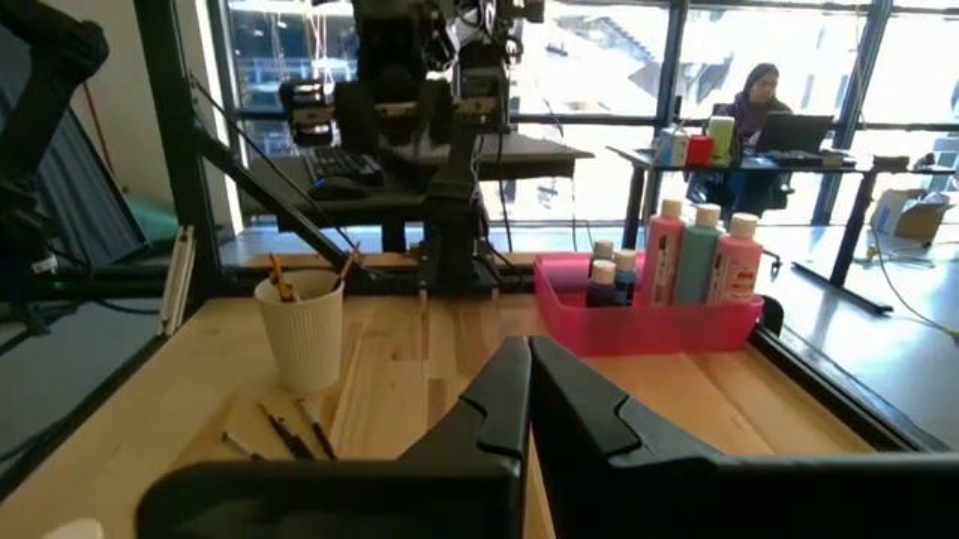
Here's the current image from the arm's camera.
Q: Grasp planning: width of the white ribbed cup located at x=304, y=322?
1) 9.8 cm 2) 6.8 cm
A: 2
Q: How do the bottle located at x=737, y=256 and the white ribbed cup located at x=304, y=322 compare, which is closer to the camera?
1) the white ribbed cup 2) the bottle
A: 1
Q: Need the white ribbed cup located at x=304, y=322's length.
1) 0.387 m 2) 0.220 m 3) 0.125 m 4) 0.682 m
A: 3
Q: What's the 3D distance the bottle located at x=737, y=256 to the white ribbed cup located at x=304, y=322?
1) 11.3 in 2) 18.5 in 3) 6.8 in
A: 2
